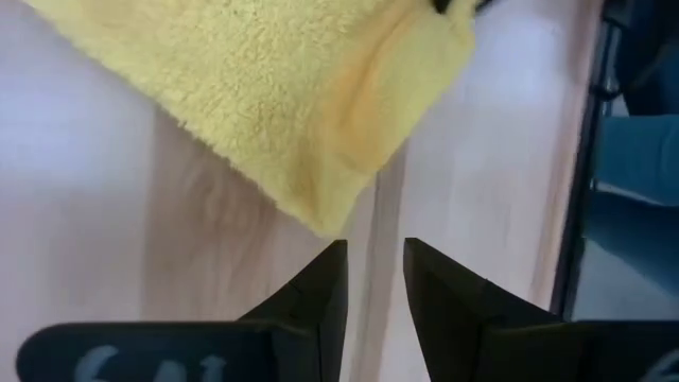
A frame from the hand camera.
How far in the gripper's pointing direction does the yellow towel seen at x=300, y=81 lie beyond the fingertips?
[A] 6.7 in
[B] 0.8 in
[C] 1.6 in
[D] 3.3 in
C
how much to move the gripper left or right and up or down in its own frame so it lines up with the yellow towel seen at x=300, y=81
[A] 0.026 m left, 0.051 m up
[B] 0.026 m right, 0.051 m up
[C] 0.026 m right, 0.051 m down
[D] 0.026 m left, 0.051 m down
A
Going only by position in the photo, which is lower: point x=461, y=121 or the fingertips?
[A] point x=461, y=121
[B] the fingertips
B
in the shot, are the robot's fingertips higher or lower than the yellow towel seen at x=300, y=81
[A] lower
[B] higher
A
